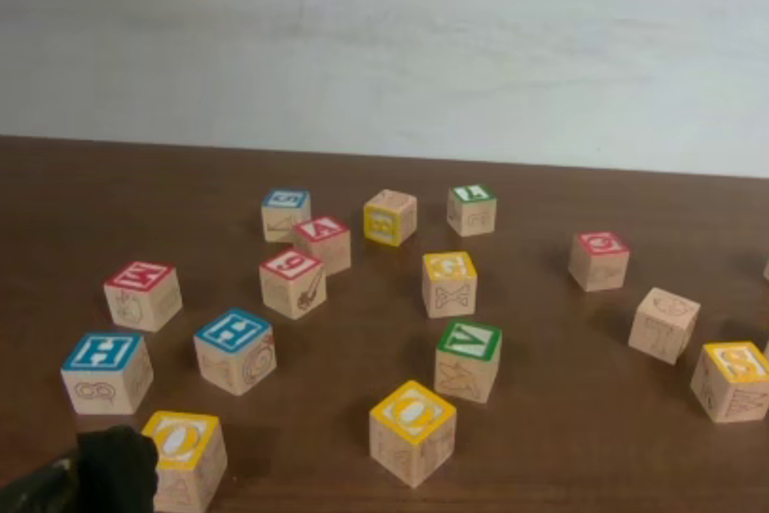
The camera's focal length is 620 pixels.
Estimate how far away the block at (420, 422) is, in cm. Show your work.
Real size: about 4.3 cm
Endpoints: (380, 463), (444, 399)
Apparent size = sqrt((444 - 380)^2 + (463 - 399)^2) = 91 px
Depth = focal length * real size / apparent size = 620 * 4.3 / 91 = 29.3 cm
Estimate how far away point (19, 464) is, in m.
0.289
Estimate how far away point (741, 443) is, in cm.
32.6
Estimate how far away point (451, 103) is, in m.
0.607
